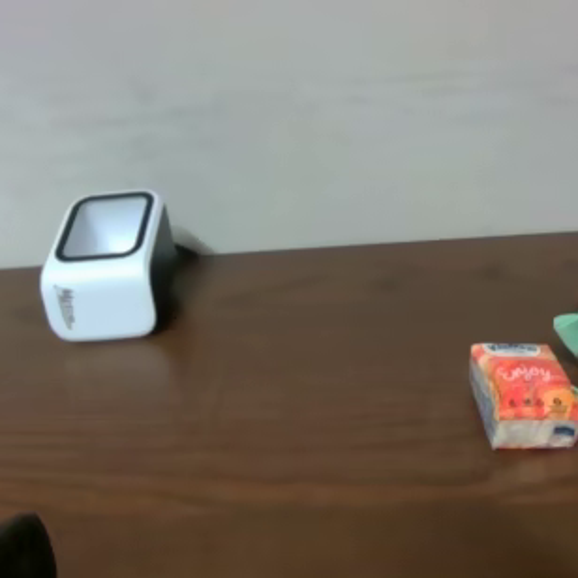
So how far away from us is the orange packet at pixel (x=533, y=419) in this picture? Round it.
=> 34 cm
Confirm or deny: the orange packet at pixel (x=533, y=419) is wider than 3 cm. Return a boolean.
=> true
